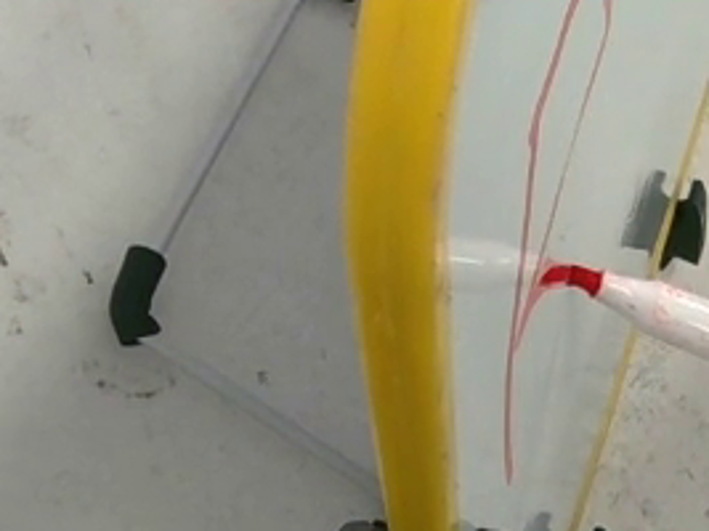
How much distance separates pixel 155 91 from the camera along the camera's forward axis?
338mm

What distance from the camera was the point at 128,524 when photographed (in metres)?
0.29

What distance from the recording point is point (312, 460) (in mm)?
322

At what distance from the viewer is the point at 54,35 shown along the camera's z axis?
0.33m

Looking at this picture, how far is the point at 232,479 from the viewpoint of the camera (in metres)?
0.31

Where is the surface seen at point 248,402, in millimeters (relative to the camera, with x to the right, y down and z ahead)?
(-29, 38, 318)

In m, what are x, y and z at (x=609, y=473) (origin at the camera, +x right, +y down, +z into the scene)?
(0.087, 0.070, 0.379)

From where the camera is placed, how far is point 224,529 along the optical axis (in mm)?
301

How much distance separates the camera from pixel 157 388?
305 millimetres

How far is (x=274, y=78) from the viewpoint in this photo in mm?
361

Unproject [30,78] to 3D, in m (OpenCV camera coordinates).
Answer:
(-0.084, -0.048, 0.319)

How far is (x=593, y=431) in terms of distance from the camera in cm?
37.2
